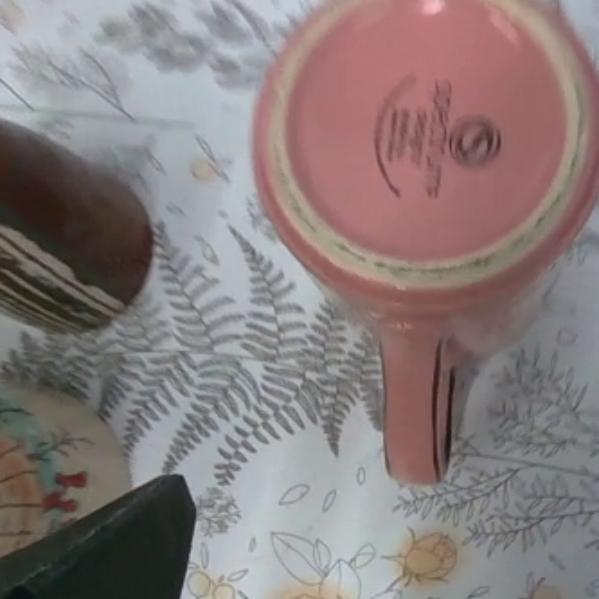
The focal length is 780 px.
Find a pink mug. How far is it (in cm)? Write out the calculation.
Position in the image: (434, 126)
Endpoints: (254, 117), (547, 284)
Span in the image = sqrt((547 - 254)^2 + (284 - 117)^2) = 337 px
Real span ≈ 8.0 cm
Distance from the camera = focal length * real span / span in the image = 780 * 8.0 / 337 = 18.5 cm
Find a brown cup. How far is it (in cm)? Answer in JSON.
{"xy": [9, 223], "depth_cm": 23.0}
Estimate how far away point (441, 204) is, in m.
0.182
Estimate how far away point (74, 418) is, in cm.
28.1
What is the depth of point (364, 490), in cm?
29.2
